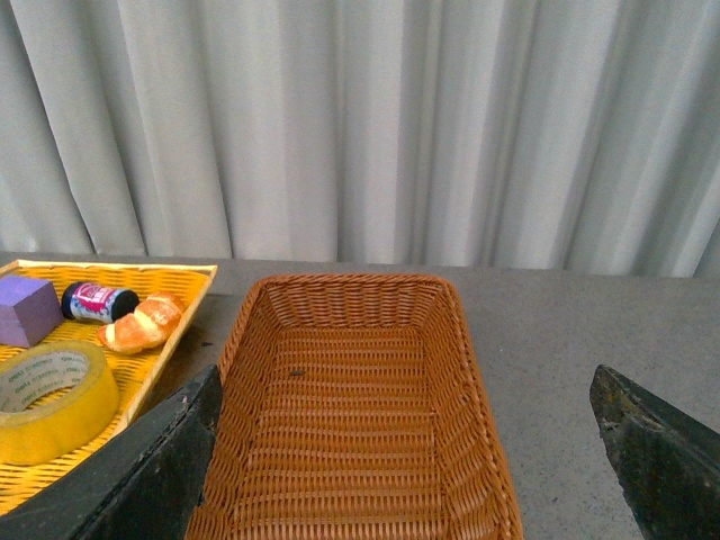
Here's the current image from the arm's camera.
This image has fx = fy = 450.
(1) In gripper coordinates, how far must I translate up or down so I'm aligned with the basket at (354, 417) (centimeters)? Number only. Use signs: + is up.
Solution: -27
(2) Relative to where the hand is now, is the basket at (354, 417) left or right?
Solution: left
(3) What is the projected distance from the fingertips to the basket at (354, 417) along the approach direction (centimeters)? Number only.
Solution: 23
